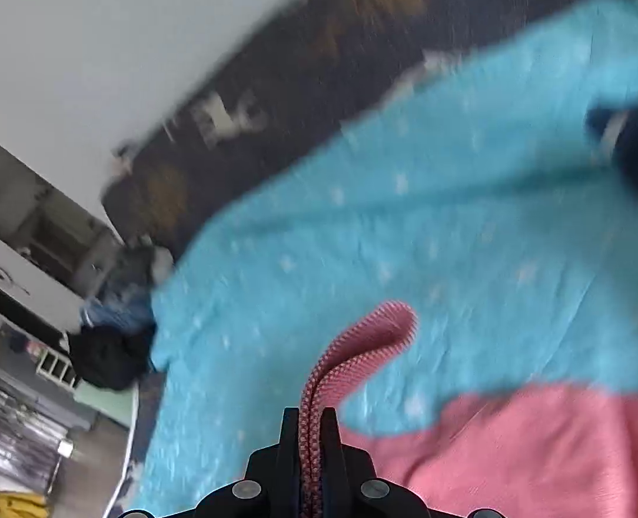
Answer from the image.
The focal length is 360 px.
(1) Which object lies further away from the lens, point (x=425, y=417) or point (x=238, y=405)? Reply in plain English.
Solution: Checking point (x=425, y=417) against point (x=238, y=405), the farther from the camera turns out to be point (x=238, y=405).
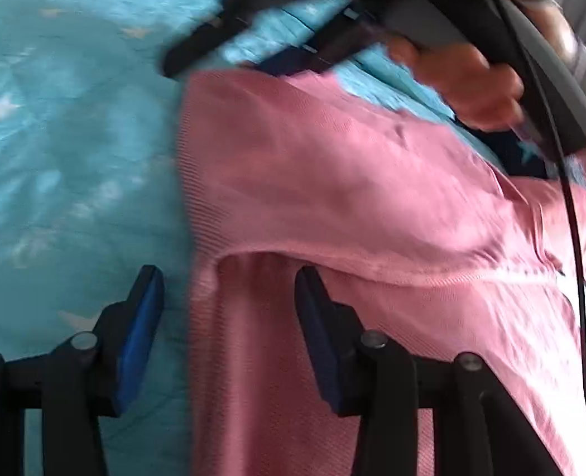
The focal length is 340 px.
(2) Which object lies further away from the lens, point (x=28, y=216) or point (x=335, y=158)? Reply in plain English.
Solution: Checking point (x=28, y=216) against point (x=335, y=158), the farther from the camera turns out to be point (x=335, y=158).
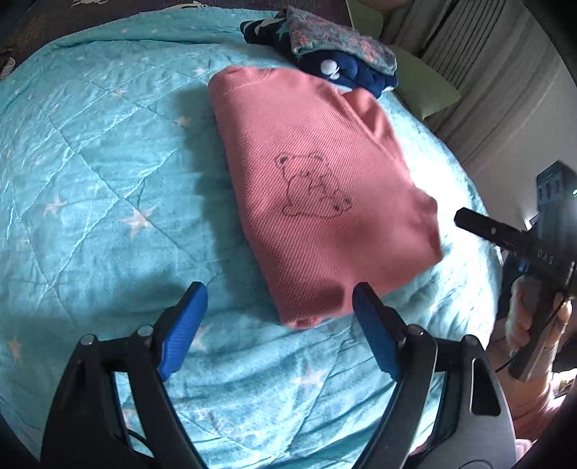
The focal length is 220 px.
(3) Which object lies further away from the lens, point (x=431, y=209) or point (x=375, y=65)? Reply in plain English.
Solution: Checking point (x=431, y=209) against point (x=375, y=65), the farther from the camera turns out to be point (x=375, y=65).
